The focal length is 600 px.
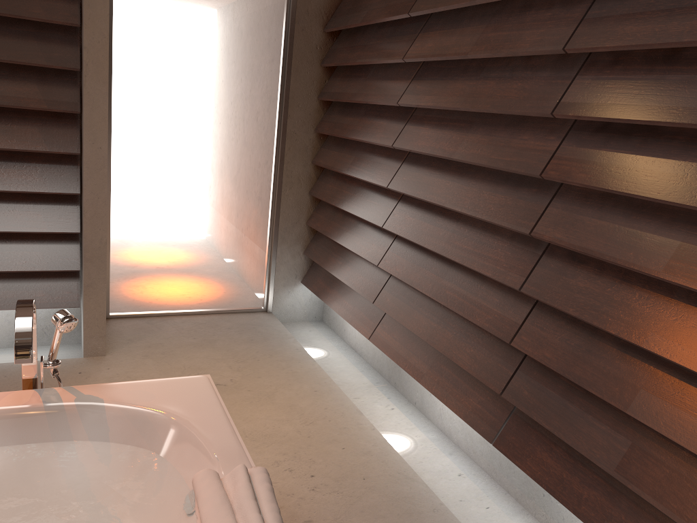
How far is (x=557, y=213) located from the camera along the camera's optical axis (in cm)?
190

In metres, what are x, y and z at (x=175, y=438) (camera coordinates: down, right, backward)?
(0.43, -0.42, -1.47)

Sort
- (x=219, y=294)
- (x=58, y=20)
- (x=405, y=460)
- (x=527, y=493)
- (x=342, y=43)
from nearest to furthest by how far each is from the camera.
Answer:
(x=527, y=493), (x=405, y=460), (x=58, y=20), (x=342, y=43), (x=219, y=294)

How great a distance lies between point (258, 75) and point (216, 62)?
24 centimetres

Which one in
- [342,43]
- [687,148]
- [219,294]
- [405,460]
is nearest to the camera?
[687,148]

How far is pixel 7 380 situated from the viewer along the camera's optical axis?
8.58ft

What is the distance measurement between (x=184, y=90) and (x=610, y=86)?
2.31m

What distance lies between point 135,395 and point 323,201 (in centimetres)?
229

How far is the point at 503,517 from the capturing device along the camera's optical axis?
2171 millimetres

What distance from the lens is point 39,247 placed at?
2.91 m

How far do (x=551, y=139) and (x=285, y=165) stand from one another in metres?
1.96

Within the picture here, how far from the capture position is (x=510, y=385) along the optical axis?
207 cm

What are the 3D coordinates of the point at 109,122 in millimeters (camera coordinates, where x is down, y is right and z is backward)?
(-731, -1253, -3170)

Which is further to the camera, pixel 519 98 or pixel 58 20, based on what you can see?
pixel 58 20

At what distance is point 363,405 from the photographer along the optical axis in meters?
2.89

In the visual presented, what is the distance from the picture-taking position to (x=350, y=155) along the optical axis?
3282mm

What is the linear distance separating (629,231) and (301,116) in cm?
231

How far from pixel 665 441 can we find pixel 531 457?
0.48 meters

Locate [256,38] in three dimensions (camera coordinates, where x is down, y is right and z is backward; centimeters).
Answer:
(-124, -51, -337)

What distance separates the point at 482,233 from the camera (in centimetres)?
227

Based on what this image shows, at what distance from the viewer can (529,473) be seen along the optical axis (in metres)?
1.96

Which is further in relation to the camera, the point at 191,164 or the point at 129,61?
the point at 191,164

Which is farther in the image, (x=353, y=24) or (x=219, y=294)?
(x=219, y=294)
